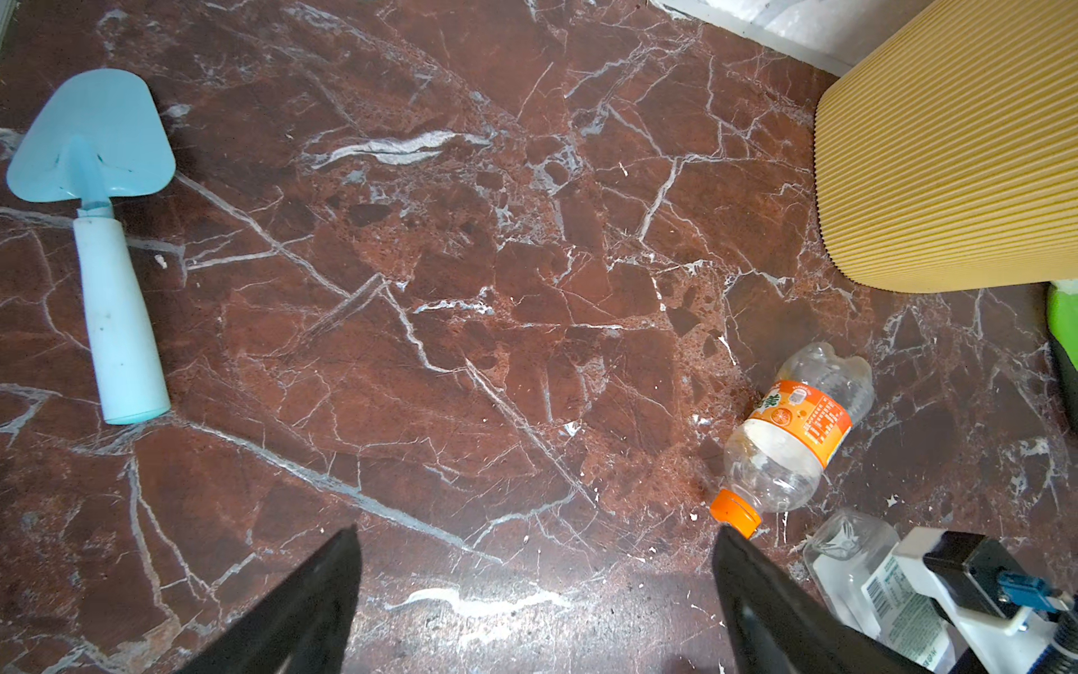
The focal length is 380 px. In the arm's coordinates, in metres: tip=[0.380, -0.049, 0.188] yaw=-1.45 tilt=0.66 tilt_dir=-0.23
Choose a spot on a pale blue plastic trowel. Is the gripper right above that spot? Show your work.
Pale blue plastic trowel: at (95, 153)
Where the gripper would land: (468, 452)
Error right in the picture: about -0.204 m
Error up in the picture: about 0.158 m
Picture right, in the arm's axes = (cos(yaw), sin(yaw)) = (cos(-1.45), sin(-1.45)) = (0.121, -0.993)
Picture up, in the arm's axes = (-sin(yaw), cos(yaw)) = (0.993, 0.121)
Move = error right * picture right + error up * picture up = -0.204 * (0.121, -0.993) + 0.158 * (0.993, 0.121) = (0.132, 0.222) m
Target = tip + move = (0.380, -0.049) + (0.132, 0.222) = (0.512, 0.173) m
Distance to move = sqrt(0.132^2 + 0.222^2) = 0.258 m
Lined up (within 0.02 m)? 0.258 >= 0.02, so no
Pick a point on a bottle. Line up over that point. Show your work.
Bottle: at (780, 447)
Where the gripper would land: (468, 452)
Error right in the picture: about 0.218 m
Error up in the picture: about 0.001 m
Picture right, in the arm's axes = (cos(yaw), sin(yaw)) = (cos(-1.45), sin(-1.45)) = (0.121, -0.993)
Picture up, in the arm's axes = (-sin(yaw), cos(yaw)) = (0.993, 0.121)
Move = error right * picture right + error up * picture up = 0.218 * (0.121, -0.993) + 0.001 * (0.993, 0.121) = (0.027, -0.216) m
Target = tip + move = (0.380, -0.049) + (0.027, -0.216) = (0.407, -0.265) m
Distance to move = sqrt(0.027^2 + (-0.216)^2) = 0.218 m
Already lined up (within 0.02 m)? 0.218 >= 0.02, so no
